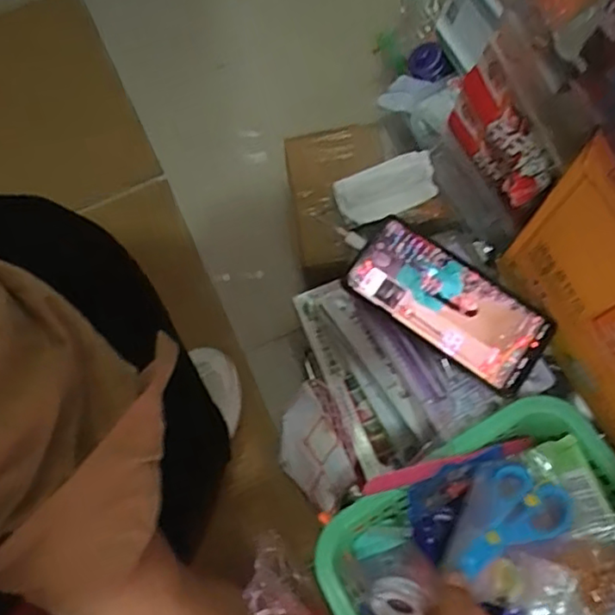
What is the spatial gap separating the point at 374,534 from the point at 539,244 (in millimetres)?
257

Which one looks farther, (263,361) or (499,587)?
(263,361)

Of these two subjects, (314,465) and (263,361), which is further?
(263,361)

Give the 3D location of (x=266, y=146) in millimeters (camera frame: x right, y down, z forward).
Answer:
(-55, -215, 810)

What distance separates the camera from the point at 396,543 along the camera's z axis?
469mm

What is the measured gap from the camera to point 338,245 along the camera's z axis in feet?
2.232

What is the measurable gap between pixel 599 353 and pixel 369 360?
0.200 m

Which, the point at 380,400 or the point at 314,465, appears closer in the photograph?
the point at 380,400

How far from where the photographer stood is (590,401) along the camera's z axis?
48.4cm

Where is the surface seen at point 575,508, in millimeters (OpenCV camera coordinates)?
(202, 151, 455)

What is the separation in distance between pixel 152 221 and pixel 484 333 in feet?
1.581

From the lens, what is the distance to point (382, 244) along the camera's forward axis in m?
0.495

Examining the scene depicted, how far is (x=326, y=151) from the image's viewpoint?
2.402 ft

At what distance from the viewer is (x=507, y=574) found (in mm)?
425

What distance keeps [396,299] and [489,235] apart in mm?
173

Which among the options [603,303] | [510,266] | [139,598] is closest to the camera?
[139,598]

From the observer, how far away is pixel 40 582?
0.248 metres

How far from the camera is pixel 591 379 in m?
0.472

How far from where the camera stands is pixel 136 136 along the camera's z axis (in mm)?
1189

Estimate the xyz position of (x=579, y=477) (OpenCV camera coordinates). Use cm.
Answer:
(20.4, 12.8, 45.4)

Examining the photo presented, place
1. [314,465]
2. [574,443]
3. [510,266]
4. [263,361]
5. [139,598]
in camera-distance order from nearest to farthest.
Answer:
[139,598], [574,443], [510,266], [314,465], [263,361]

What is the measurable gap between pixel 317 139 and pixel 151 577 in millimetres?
564

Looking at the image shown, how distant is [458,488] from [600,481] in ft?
0.344
